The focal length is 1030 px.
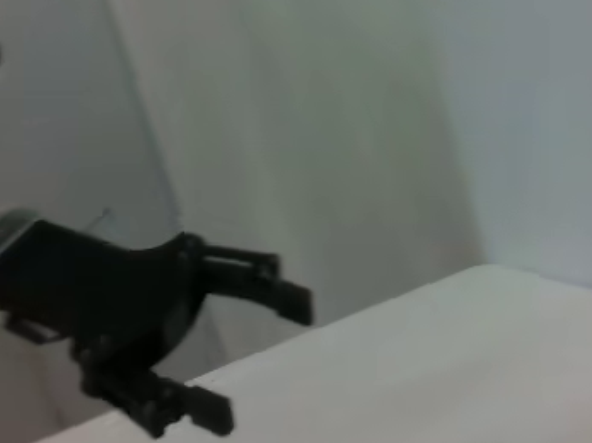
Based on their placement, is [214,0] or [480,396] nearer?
[480,396]

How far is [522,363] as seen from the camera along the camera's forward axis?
0.72 meters

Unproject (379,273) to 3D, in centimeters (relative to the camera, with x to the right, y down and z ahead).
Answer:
(11.4, 7.1, 140.7)

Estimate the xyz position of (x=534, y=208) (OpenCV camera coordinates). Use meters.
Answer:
(0.197, -0.011, 0.848)

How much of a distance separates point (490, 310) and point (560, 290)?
0.06 m

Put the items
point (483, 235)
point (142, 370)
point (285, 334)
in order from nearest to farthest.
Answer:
point (142, 370) < point (483, 235) < point (285, 334)

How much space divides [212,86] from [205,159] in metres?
0.20

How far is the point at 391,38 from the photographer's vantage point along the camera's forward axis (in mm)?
1178

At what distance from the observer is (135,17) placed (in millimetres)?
1976

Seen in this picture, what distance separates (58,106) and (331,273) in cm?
81.2

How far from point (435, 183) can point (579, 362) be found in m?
0.52

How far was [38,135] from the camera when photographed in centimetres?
207.0

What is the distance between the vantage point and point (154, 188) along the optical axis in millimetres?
2173

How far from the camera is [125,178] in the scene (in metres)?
2.15

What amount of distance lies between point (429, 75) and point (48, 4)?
1142mm

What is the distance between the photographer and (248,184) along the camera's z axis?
1.74 meters

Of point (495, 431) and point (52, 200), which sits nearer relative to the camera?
point (495, 431)

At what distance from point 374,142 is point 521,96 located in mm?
493

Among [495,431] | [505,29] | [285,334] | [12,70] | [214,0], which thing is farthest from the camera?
[12,70]

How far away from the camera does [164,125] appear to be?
203.8 cm

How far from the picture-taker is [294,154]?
153.0 centimetres

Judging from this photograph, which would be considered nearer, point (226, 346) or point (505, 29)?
point (505, 29)

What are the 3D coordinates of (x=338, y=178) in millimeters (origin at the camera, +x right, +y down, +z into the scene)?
(59, -60, 1421)
